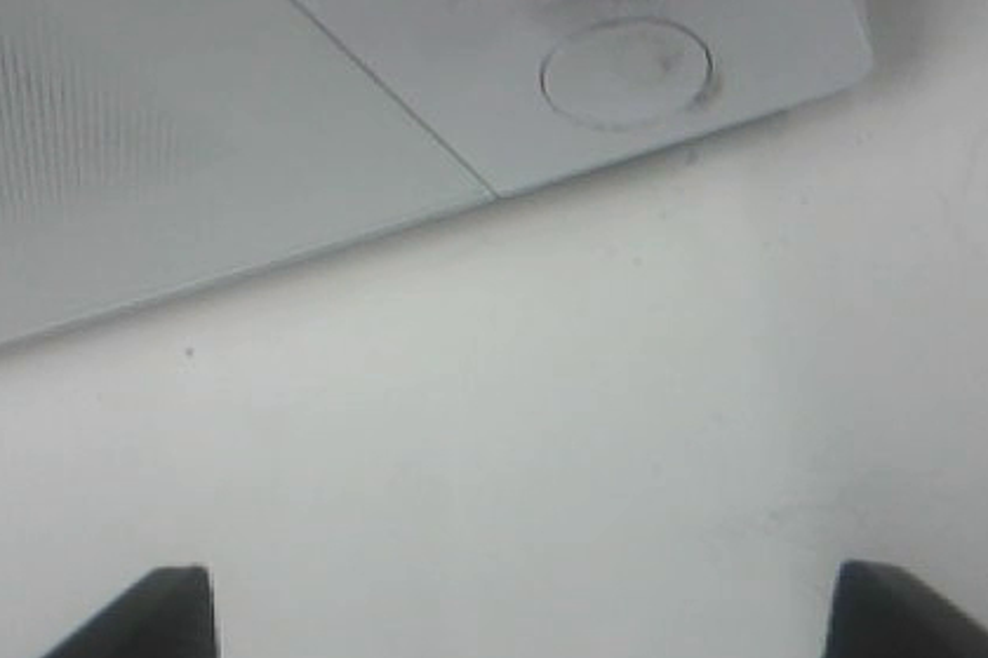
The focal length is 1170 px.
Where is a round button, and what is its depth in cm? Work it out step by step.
Location: (626, 74)
Endpoints: (542, 74), (711, 74)
Size in pixels = 711 − 542 = 169 px
Physical size ≈ 3.6 cm
Distance = focal length × physical size / size in pixels = 1170 × 3.6 / 169 = 24.9 cm
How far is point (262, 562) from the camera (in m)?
0.302
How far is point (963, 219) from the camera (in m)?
0.252
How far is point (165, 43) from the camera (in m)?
0.236
